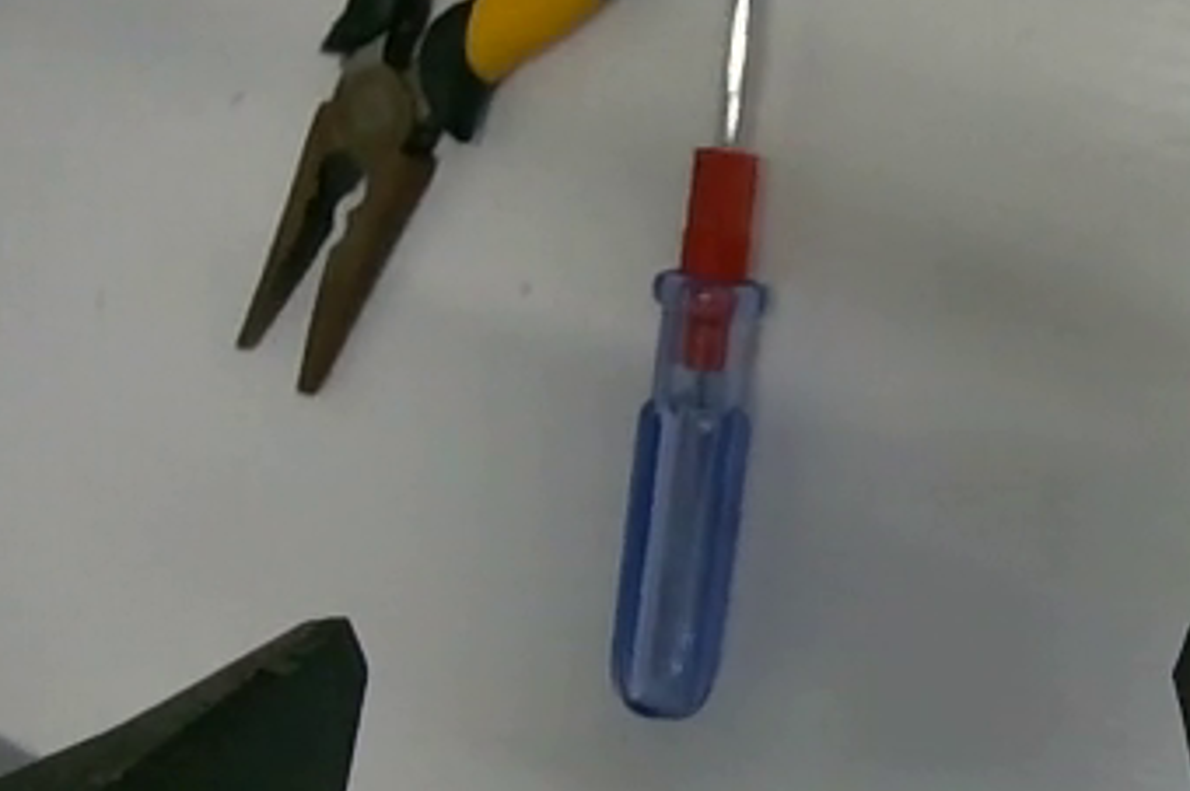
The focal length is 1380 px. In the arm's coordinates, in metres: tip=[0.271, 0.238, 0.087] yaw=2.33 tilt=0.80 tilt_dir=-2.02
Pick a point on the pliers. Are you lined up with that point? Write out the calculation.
Pliers: at (421, 75)
Spot straight below the gripper: (963, 514)
Offset right in the picture ≈ -0.098 m
Offset up in the picture ≈ 0.079 m
Picture right, in the arm's axes = (cos(yaw), sin(yaw)) = (cos(2.33), sin(2.33)) = (-0.688, 0.725)
Picture up, in the arm's axes = (-sin(yaw), cos(yaw)) = (-0.725, -0.688)
Move = offset right · picture right + offset up · picture up = -0.098 · (-0.688, 0.725) + 0.079 · (-0.725, -0.688) = (0.010, -0.125) m
Target = tip + move = (0.271, 0.238) + (0.010, -0.125) = (0.281, 0.113) m
Distance to move = √(0.010² + (-0.125)²) = 0.125 m
Lined up (within 0.02 m)? 0.125 ≥ 0.02, so no
